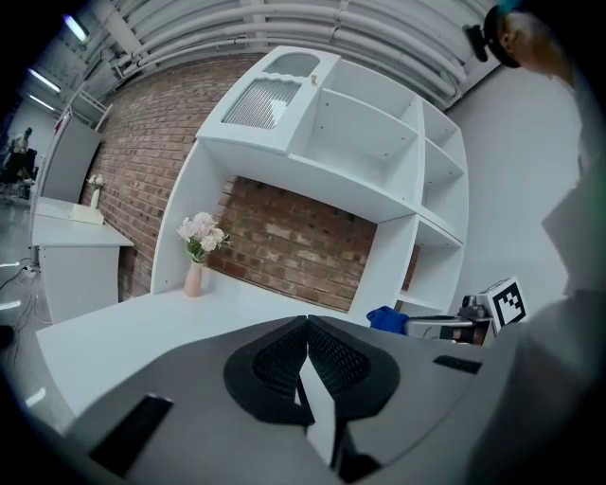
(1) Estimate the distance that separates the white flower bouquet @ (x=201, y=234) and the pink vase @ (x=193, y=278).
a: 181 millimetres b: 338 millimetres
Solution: a
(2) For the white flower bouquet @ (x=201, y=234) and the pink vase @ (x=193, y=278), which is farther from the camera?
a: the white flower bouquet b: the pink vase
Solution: b
